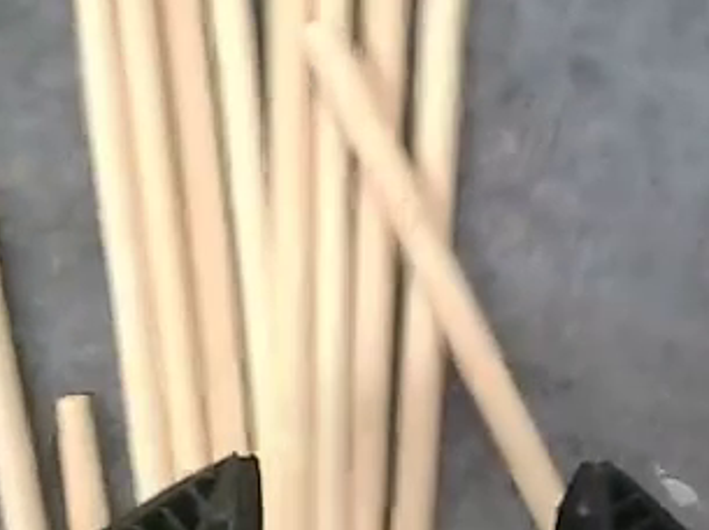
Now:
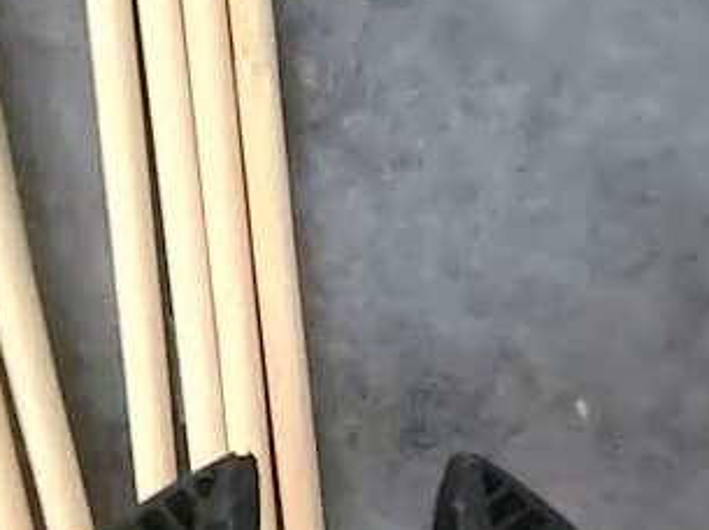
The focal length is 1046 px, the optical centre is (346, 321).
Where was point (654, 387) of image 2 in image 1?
out of view
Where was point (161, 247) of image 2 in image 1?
[351, 287]
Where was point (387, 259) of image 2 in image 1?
[562, 317]
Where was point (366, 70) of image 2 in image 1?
[563, 142]
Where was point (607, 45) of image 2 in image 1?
out of view
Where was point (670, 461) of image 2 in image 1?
out of view
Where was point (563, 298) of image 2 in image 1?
out of view
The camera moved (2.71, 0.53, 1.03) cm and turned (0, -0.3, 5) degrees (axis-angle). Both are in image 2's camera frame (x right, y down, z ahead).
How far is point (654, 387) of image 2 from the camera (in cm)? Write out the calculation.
Match in image 1: out of view, so can't triangulate
Depth by eye ≈ 14.8 cm
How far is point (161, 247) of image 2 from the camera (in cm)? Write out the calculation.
Match in image 1: (351, 287)
Lens distortion: small
With the camera's turn undone = (351, 287) rotated by (0, 0.3, -5) degrees = (353, 286)
Shift in x = 353 - 161 = 192 px
Pixels from centre = 353 - 346 = 7 px
Depth = (focal length · move right - pixels from centre · move ahead) / shift = (1046 · 2.71 - 7 · 1.03) / 192 = (2834.66 - 7.21) / 192 = 2827.45 / 192 = 14.7 cm
